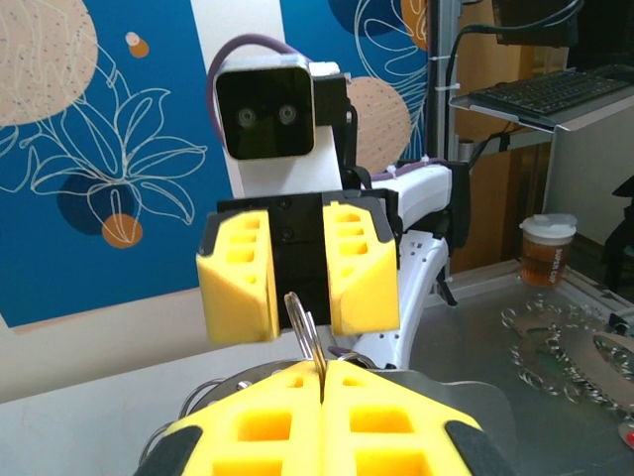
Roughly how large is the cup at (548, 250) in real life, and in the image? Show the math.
True size ≈ 14.9 cm
Opposite edges: (548, 214), (548, 287)
Size in pixels = 287 − 214 = 73 px
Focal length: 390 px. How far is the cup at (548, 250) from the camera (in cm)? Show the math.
Depth = focal length × true size ÷ size in pixels = 390 × 14.9 ÷ 73 = 79.6 cm
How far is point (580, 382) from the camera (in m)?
0.564
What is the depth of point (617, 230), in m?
1.424
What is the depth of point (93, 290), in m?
0.666
